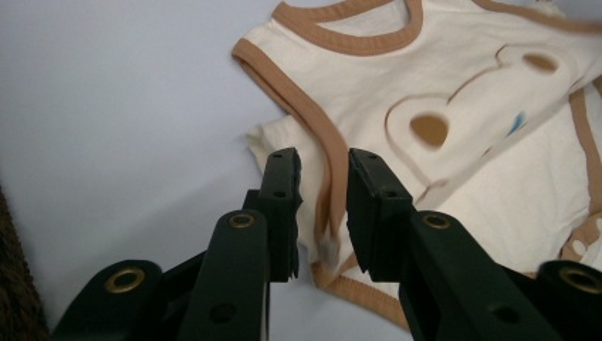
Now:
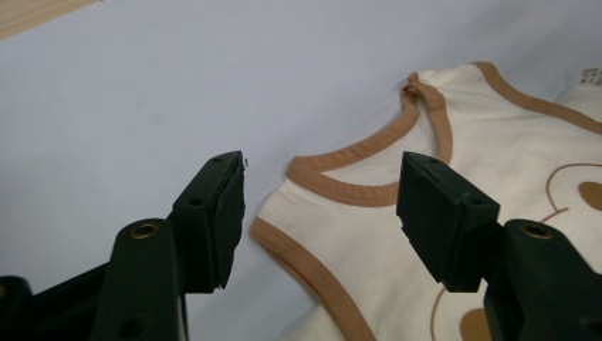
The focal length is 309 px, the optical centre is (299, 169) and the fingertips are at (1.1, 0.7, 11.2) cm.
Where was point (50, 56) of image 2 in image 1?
out of view
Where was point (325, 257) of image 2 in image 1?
[300, 81]
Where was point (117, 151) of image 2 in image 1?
out of view
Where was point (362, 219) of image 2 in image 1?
[336, 59]
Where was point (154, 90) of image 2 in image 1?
out of view
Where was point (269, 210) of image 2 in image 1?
[254, 34]
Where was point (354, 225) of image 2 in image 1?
[327, 63]
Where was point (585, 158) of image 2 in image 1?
[530, 42]
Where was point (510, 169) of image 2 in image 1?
[467, 44]
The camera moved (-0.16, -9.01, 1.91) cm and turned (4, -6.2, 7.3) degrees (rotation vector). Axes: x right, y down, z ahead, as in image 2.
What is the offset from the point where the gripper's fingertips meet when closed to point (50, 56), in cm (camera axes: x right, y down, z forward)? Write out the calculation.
Same point in image 1: out of view, so can't triangulate
Depth by eye ~ 23.5 cm
Right of the camera ~ -19.2 cm
Down from the camera ~ -8.8 cm
From the fingertips = (right, down, depth) - fingertips = (-19.2, -8.8, 23.5) - (1.1, 0.7, 11.2) = (-20.3, -9.5, 12.3) cm
Would closing now pinch that exact spot? no
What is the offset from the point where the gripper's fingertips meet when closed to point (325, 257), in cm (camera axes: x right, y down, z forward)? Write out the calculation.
Same point in image 1: (300, 81)
Lens distortion: small
Corrected for the turn = (300, 81) rotated by (-4, 6.2, -7.3) degrees = (323, 102)
Parallax in y = 102 - 257 = -155 px
Pixels from centre = 102 - 169 = -67 px
Depth = (focal length * move down - pixels from centre * move ahead) / parallax = (309 * (-9.01) - (-67) * 1.91) / (-155) = (-2784.09 - (-127.97)) / (-155) = -2656.12 / (-155) = 17.1 cm
Right of the camera = (x - centre x) * depth / focal length = (325 - 299) * 17.1 / 309 = 1.4 cm
Down from the camera = (y - centre y) * depth / focal length = (257 - 169) * 17.1 / 309 = 4.9 cm
From the fingertips = (right, down, depth) - fingertips = (1.4, 4.9, 17.1) - (1.1, 0.7, 11.2) = (0.3, 4.2, 5.9) cm
Would closing now pinch that exact spot? no
